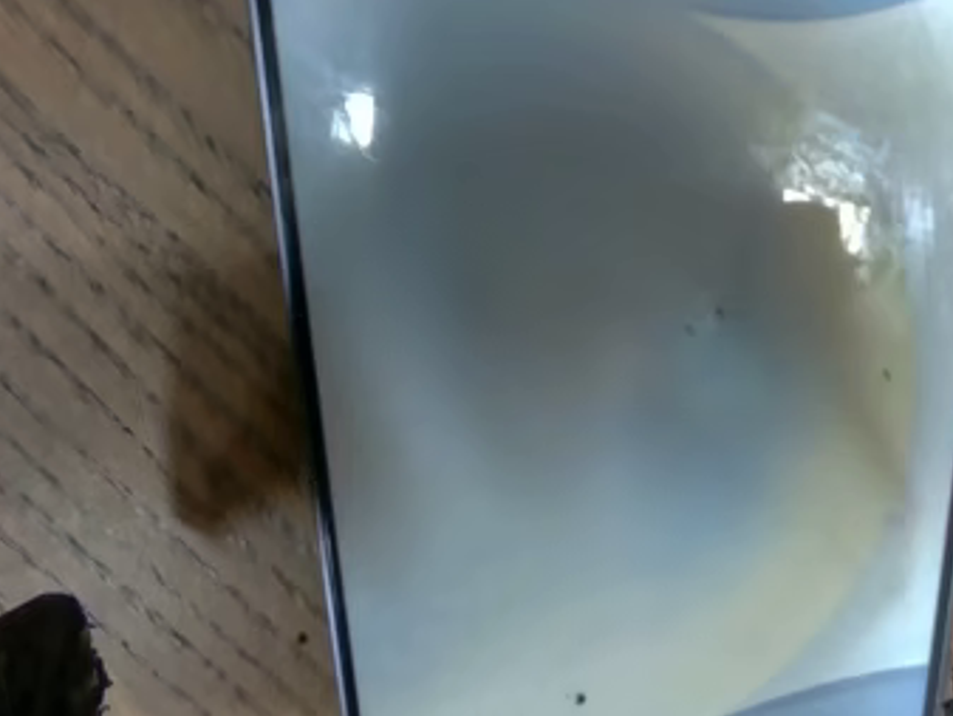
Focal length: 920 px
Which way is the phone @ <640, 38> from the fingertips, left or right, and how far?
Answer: right: 0.4 inches
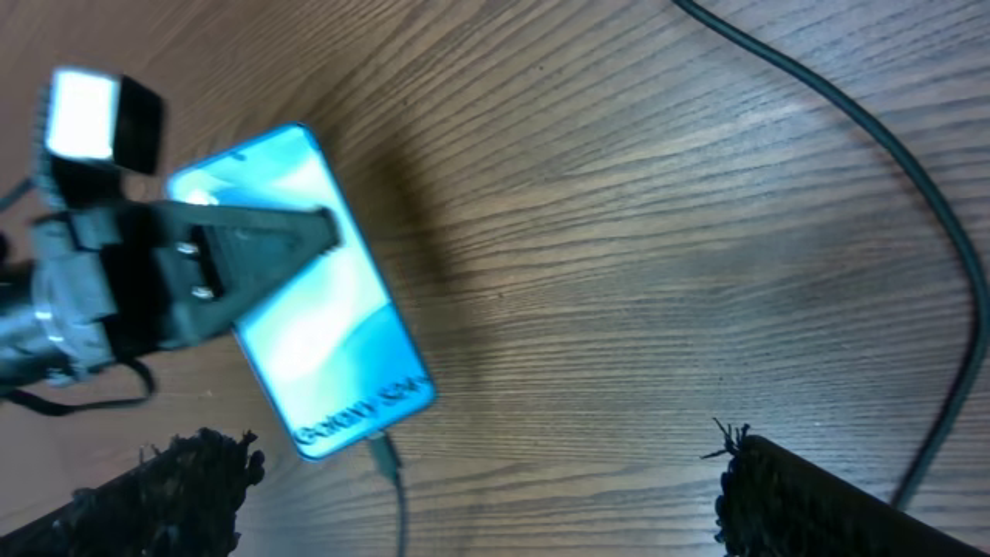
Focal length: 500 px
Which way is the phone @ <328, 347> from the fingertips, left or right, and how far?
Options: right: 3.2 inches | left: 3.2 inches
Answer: left: 3.2 inches
